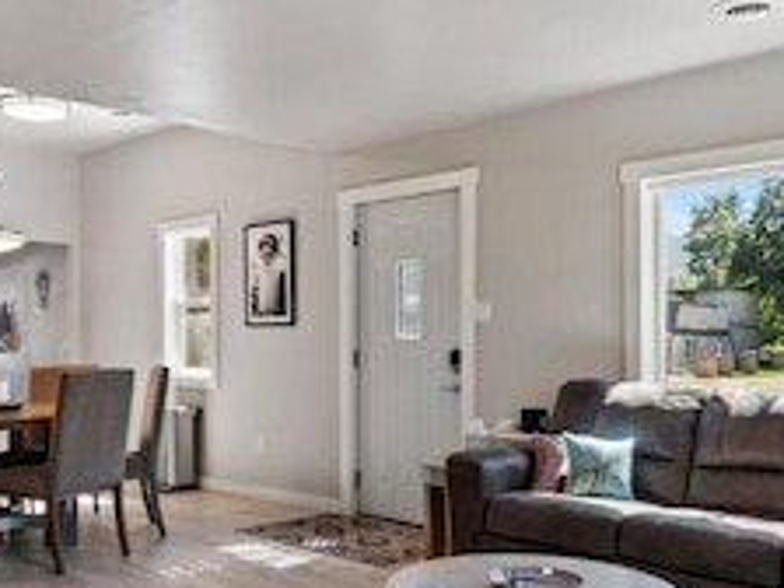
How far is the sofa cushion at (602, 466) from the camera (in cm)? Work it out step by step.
Opposite edges: (563, 466), (633, 466)
True size: about 29.2 cm
Size in pixels = 633 - 563 = 70 px
Focal length: about 930 px
Distance = focal length * true size / size in pixels = 930 * 29.2 / 70 = 387.9 cm
